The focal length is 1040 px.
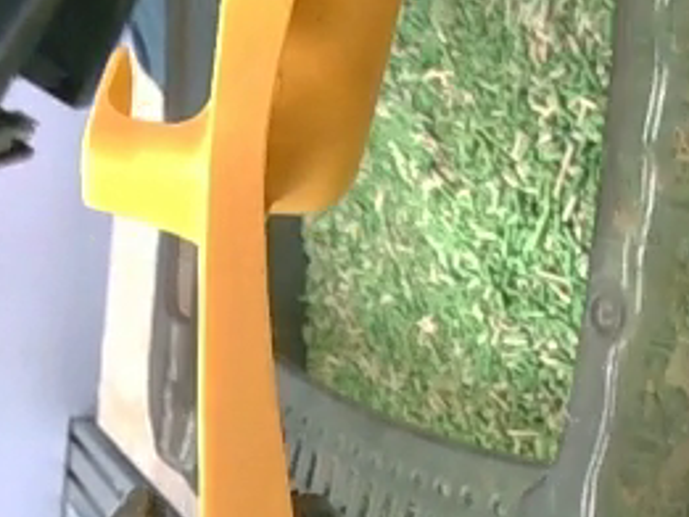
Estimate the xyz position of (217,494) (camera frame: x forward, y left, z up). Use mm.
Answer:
(110, 14, -26)

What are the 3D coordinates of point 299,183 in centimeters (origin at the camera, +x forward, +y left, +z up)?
(17.9, 0.8, 1.3)

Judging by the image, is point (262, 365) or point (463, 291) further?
point (463, 291)

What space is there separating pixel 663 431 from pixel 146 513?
0.284 ft

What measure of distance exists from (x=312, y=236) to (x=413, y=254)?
62 mm

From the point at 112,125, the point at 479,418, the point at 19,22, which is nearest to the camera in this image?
the point at 112,125

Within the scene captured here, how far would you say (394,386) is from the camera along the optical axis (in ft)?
1.120

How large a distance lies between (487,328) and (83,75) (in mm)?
180

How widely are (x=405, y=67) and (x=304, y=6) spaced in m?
0.163

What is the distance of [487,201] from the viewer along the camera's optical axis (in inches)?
10.62

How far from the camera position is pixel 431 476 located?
238 mm

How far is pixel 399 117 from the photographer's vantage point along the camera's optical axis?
1.088 feet

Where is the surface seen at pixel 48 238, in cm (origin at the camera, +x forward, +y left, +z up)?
(79.1, 22.9, 1.5)

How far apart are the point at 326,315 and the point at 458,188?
0.353 ft

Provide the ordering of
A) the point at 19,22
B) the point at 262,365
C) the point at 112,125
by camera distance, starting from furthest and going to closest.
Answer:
the point at 19,22 → the point at 112,125 → the point at 262,365

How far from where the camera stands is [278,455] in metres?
0.114

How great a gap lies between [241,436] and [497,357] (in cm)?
18.1

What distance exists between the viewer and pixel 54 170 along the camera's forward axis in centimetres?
78.5

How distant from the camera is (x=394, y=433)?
0.255 metres

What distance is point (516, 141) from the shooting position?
268 millimetres

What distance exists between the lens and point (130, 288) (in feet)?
2.300

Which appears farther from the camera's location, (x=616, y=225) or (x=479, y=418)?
(x=479, y=418)
